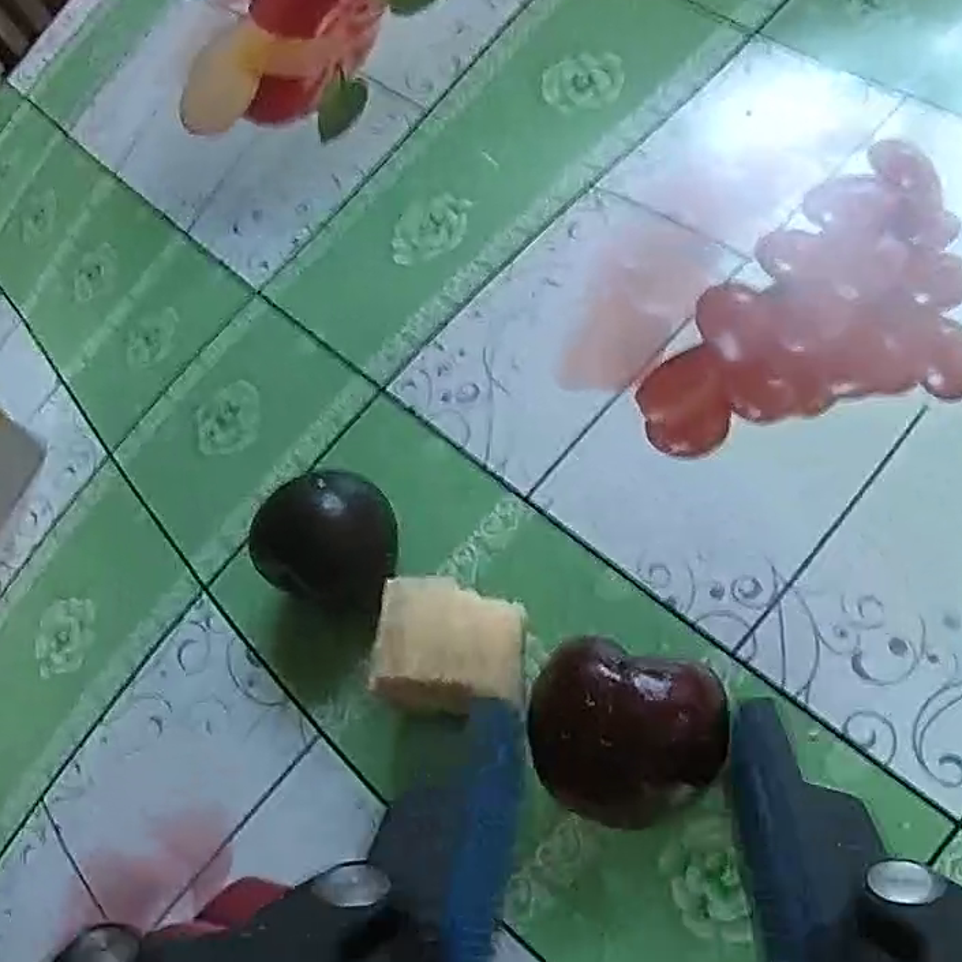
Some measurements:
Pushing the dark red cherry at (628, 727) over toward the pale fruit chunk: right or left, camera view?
Left
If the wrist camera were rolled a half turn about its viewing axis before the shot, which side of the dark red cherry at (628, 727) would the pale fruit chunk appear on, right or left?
Right
